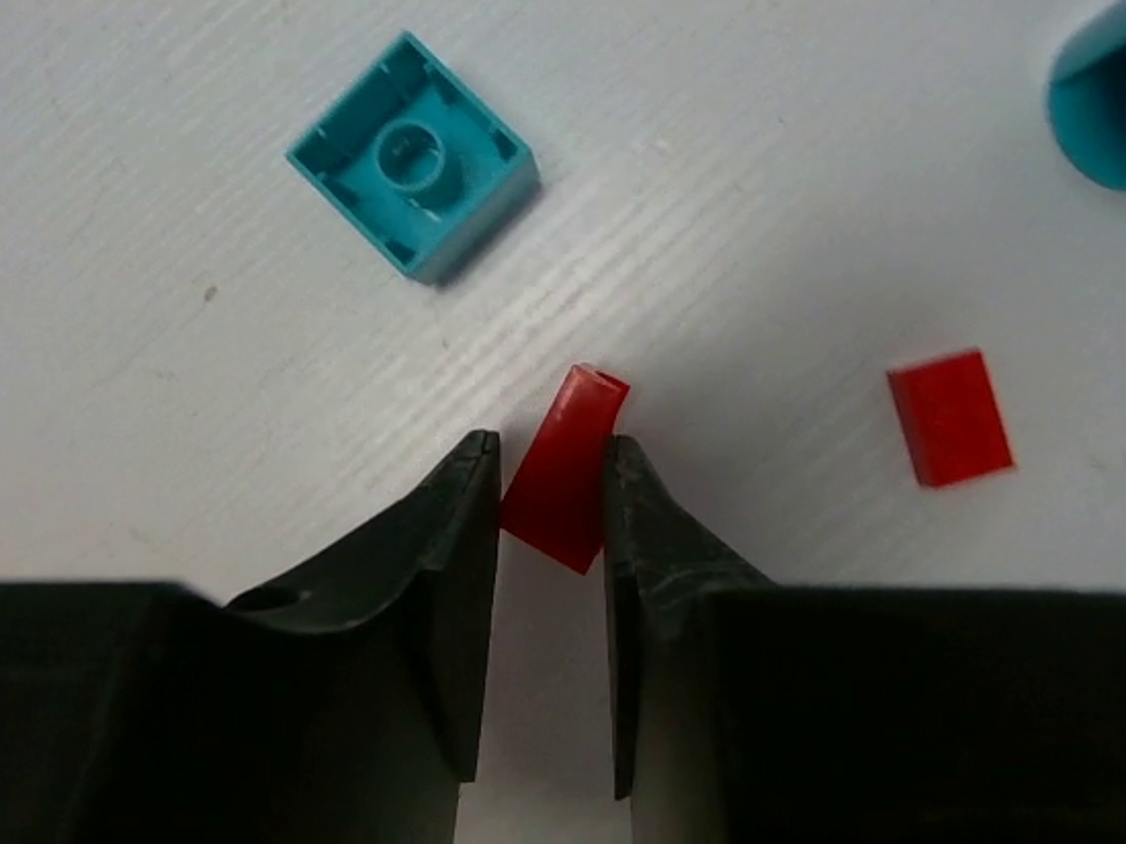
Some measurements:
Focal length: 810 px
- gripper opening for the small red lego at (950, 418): 17mm
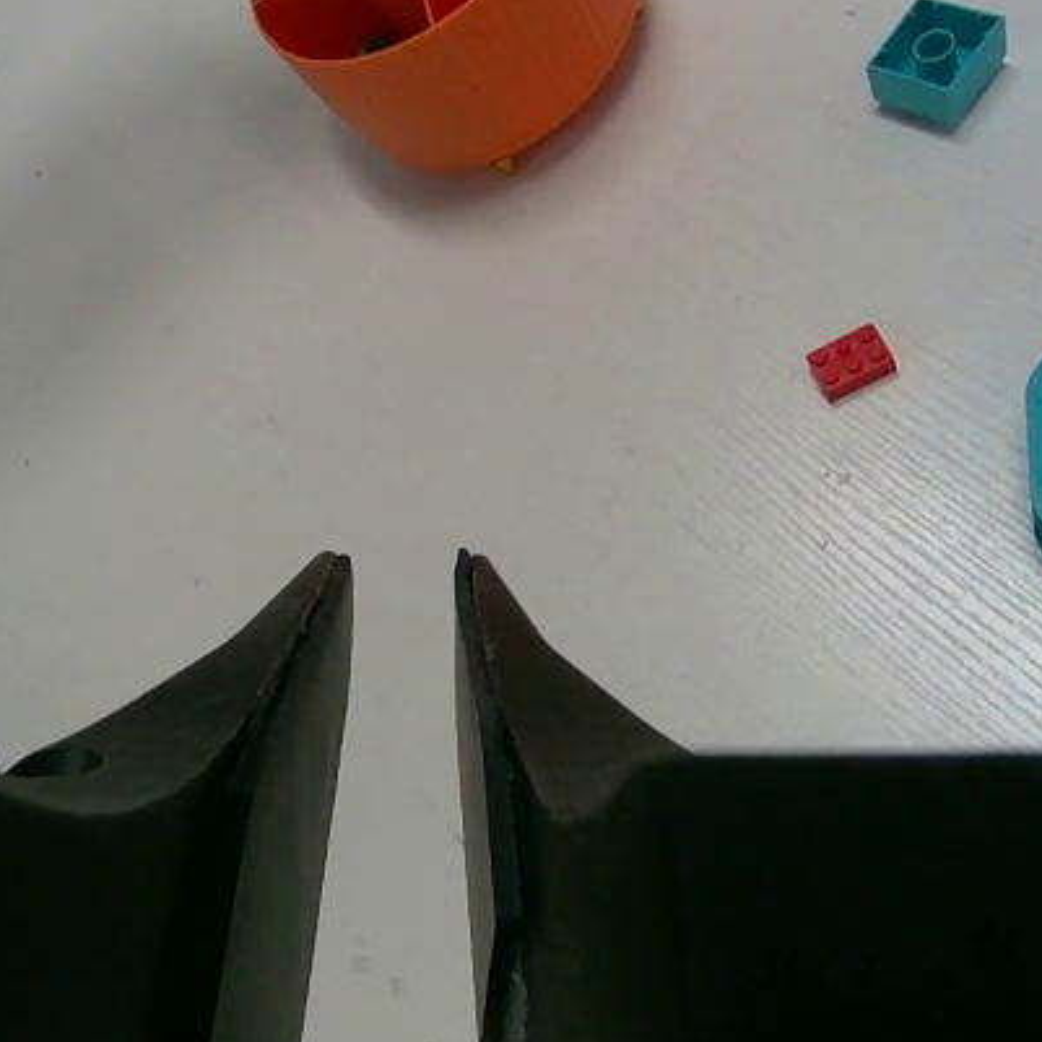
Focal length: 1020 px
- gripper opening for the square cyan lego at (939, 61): 36mm
